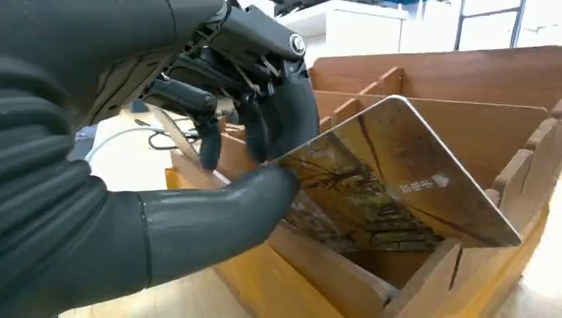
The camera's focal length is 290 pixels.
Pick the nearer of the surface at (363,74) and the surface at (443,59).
surface at (443,59)
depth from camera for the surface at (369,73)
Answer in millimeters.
244
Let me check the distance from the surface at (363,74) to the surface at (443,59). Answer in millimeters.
69
